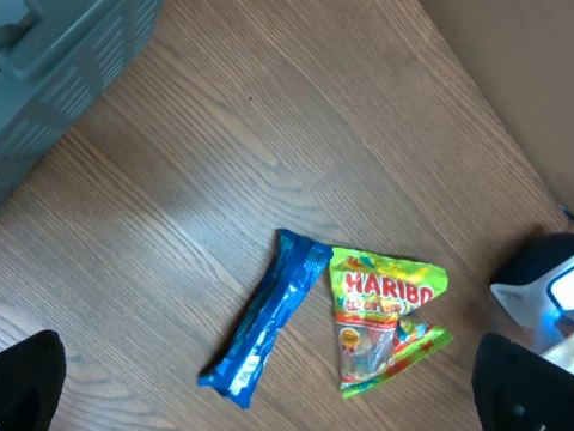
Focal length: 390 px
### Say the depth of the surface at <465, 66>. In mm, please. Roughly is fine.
~492 mm

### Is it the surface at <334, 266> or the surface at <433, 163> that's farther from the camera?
the surface at <433, 163>

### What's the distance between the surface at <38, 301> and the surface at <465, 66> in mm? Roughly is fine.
~548 mm

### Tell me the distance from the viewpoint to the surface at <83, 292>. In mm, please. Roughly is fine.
~371 mm

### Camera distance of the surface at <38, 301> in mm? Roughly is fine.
~358 mm

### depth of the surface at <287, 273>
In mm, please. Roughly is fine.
~393 mm

